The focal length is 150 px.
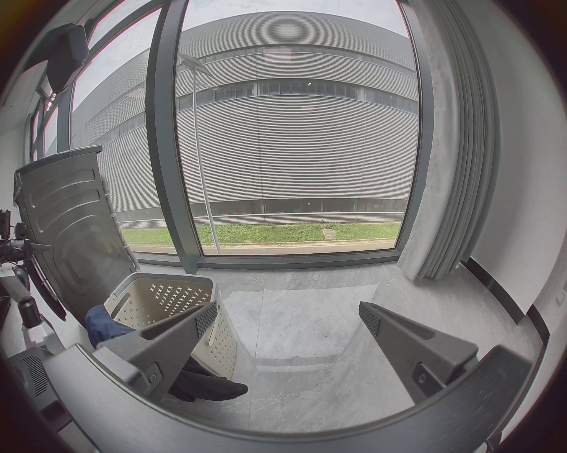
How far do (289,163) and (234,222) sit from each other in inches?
18.48

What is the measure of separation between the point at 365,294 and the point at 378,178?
669 millimetres

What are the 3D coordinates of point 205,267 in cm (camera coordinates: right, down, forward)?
(-53.6, 28.6, 95.9)

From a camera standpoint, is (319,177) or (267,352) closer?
(267,352)

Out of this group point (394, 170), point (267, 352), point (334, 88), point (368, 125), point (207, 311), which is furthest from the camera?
point (394, 170)

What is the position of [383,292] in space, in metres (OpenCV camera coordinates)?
(0.556, 0.372, 0.729)

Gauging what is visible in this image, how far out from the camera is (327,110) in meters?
0.647

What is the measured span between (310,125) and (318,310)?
917 millimetres

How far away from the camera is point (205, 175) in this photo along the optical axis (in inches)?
30.82

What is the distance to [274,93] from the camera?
60.6cm

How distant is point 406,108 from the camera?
60.2 centimetres

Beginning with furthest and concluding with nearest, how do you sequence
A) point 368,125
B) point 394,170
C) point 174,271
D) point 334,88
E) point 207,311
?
point 174,271, point 394,170, point 368,125, point 334,88, point 207,311

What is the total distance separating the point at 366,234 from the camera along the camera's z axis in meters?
0.970

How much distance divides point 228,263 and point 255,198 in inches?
17.88

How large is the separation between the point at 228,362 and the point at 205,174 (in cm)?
87.8

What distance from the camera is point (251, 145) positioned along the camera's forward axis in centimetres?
72.4

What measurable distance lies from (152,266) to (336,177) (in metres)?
1.424

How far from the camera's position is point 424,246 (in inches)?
25.69

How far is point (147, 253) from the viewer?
39.64 inches

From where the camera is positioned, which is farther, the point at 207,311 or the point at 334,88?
the point at 334,88

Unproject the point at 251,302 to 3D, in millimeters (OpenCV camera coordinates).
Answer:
(-164, 394, 730)

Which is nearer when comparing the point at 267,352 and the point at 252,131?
the point at 267,352

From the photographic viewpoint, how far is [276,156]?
29.71 inches
